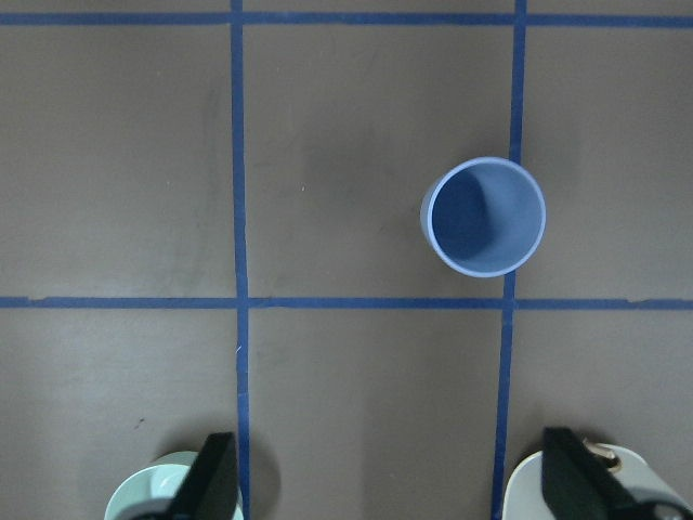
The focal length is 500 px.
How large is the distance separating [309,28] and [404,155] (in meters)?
0.131

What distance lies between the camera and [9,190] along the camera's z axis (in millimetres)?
434

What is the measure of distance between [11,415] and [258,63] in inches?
15.28

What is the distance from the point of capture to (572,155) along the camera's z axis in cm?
43.1

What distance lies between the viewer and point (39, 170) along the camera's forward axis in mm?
432

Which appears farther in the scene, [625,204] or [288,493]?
[288,493]

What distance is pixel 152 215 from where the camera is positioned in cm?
43.7

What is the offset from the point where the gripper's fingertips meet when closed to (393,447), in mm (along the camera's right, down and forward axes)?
(30, 115, 304)

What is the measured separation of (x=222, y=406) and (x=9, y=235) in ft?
0.788

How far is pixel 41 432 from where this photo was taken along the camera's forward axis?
461 millimetres

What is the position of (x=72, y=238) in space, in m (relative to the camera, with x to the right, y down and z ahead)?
(-0.242, -0.019, 0.439)

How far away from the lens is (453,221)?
0.437 m

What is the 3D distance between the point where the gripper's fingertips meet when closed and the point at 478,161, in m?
0.221

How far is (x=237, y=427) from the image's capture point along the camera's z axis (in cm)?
46.1

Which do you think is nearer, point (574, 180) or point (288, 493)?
point (574, 180)

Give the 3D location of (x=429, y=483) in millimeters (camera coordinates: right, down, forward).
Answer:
(75, 208, 469)

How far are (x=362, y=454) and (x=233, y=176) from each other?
277 mm

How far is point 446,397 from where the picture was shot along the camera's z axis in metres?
0.458

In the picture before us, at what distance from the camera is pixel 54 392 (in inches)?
17.98

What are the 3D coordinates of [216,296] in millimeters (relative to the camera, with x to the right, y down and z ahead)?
(-117, 32, 446)

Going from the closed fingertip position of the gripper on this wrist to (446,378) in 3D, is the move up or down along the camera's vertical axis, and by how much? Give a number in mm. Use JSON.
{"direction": "down", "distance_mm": 50}

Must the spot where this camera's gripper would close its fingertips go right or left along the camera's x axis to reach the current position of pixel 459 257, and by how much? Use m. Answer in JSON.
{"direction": "right", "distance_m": 0.075}

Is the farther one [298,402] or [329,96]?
[298,402]

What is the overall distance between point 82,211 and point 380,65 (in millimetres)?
285

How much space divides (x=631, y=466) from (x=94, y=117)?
0.562m
